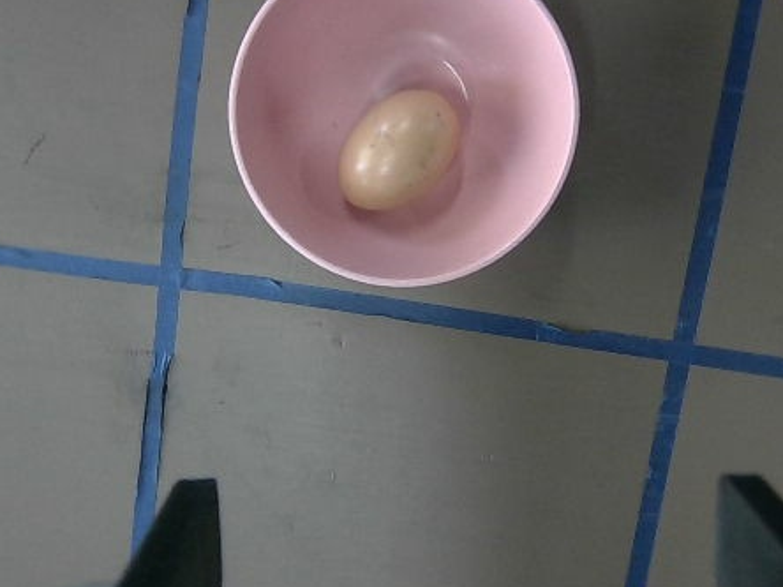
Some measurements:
In this photo, is the egg on the right or the left side of the gripper?
(A) right (B) left
(B) left
to avoid bumping into the small pink bowl @ 381,16, should the gripper go left or right?
(A) left (B) right
(B) right
Will moving the gripper forward by 100mm undershoot the egg at the fingertips?
(A) No (B) Yes
(B) Yes
Considering only the vertical axis of the image, is the egg down or up from the small pink bowl @ 381,16?
(A) down (B) up
(A) down
So if the arm pushes the gripper 100mm forward, do the fingertips end up past the small pink bowl @ 381,16 or not?
(A) Yes (B) No
(B) No
